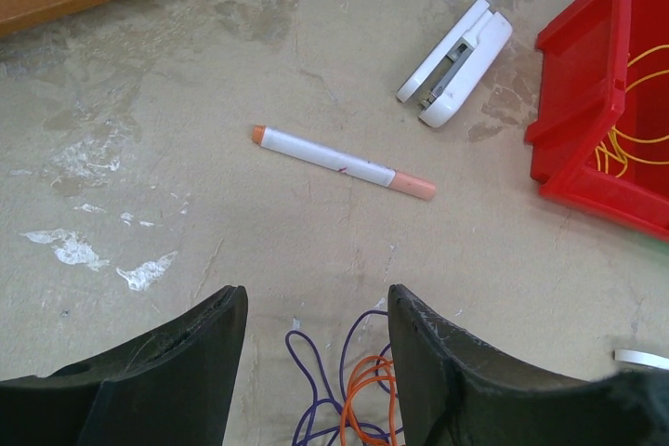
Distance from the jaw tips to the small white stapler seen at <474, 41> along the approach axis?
20.4 cm
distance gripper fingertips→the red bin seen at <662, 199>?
27.0 cm
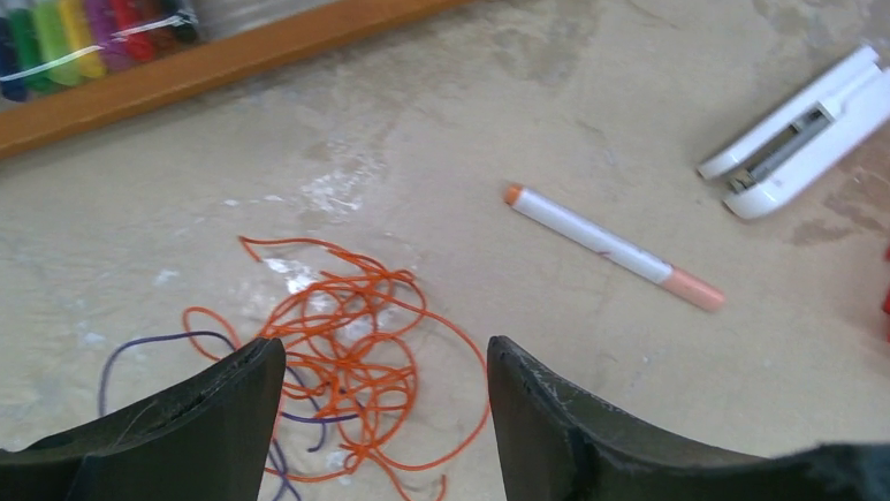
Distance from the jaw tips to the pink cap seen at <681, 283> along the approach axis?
8.0 cm
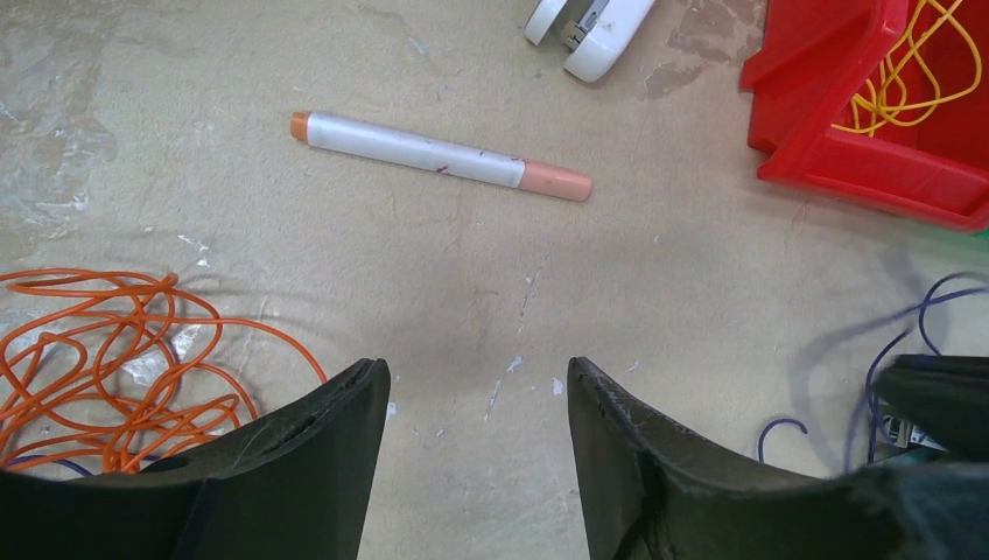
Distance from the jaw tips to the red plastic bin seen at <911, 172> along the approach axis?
9.8 cm
